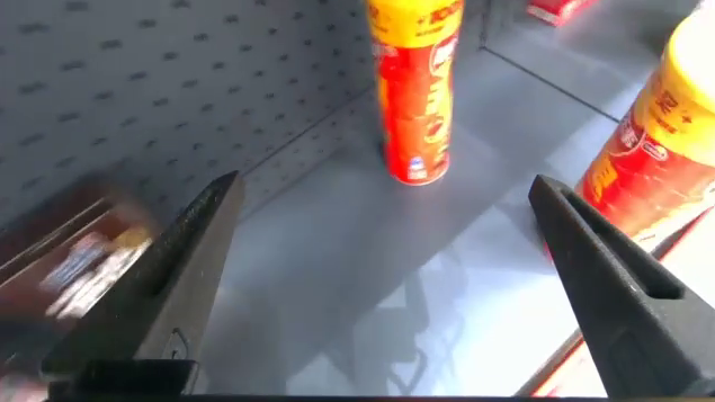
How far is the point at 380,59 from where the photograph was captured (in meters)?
0.269

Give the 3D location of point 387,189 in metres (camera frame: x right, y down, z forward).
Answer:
(0.033, -0.012, 0.390)

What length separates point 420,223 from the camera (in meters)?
0.366

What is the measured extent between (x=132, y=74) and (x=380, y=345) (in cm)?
27.7

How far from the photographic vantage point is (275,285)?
35.7 cm

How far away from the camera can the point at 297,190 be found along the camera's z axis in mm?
407

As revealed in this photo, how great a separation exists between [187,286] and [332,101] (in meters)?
0.316

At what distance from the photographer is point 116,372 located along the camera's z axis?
62 mm

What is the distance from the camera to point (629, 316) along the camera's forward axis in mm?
79

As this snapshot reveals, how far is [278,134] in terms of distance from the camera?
1.172 ft

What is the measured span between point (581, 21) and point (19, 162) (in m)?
0.608

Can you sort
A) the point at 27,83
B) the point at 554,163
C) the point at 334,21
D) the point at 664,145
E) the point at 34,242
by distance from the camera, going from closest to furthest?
the point at 664,145
the point at 27,83
the point at 34,242
the point at 334,21
the point at 554,163

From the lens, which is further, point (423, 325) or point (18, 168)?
point (423, 325)

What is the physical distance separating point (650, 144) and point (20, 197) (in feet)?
1.258

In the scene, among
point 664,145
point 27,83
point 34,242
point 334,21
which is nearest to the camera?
point 664,145

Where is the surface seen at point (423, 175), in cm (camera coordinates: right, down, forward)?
(6.7, -2.6, 37.0)

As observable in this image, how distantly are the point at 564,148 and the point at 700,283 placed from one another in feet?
0.543

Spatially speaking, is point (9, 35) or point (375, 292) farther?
point (375, 292)

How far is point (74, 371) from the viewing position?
0.199ft

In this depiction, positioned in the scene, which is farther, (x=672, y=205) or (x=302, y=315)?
(x=302, y=315)

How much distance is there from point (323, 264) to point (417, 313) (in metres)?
0.100

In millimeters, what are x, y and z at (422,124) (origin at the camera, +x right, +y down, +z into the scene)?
(55, -64, 308)

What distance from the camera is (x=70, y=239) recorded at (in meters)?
0.236
